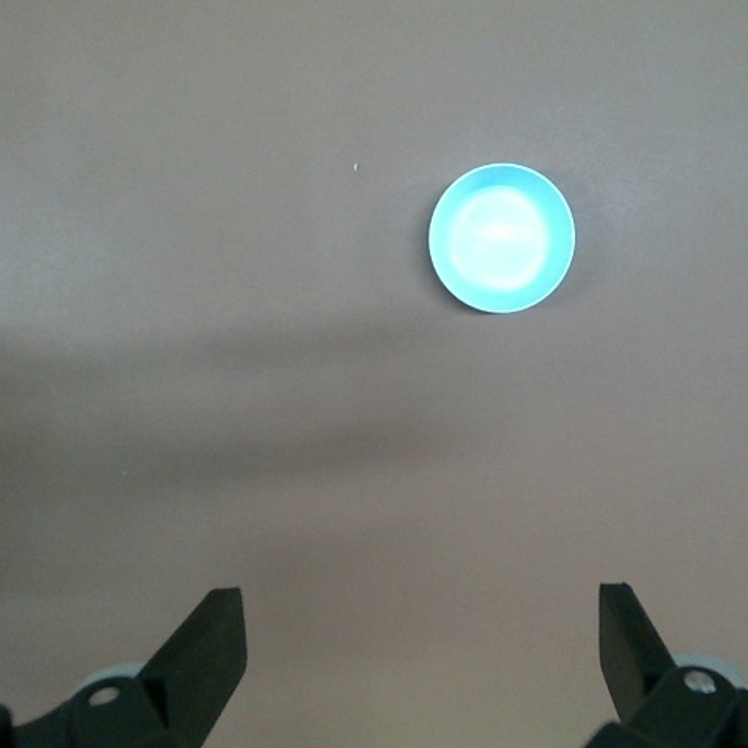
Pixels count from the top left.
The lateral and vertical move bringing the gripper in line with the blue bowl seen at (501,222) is 48 mm right and 151 mm up.
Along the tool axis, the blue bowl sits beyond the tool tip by 377 mm.
